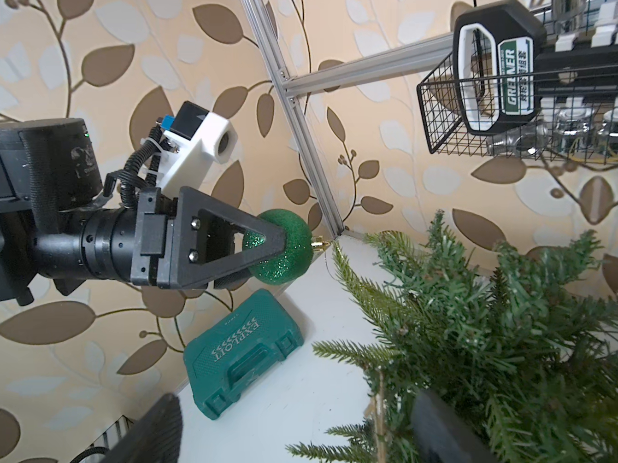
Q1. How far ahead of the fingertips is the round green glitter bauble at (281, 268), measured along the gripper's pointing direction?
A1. 132mm

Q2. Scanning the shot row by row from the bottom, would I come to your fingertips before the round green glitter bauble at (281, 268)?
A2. yes

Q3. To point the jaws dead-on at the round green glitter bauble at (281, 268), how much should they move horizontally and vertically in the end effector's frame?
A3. left by 8mm and down by 34mm

